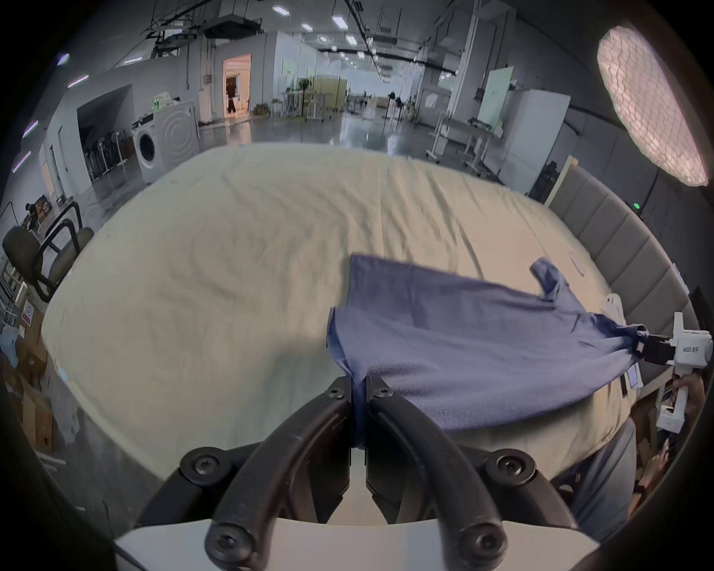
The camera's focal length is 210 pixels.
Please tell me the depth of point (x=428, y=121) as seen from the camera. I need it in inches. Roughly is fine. 196 inches.
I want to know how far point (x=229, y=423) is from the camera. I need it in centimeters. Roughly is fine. 17 centimeters.
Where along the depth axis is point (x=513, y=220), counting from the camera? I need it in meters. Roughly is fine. 0.60 meters.
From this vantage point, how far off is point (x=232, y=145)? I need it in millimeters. 809 millimeters.
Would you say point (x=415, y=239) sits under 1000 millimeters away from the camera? Yes.
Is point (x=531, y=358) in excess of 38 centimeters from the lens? No.
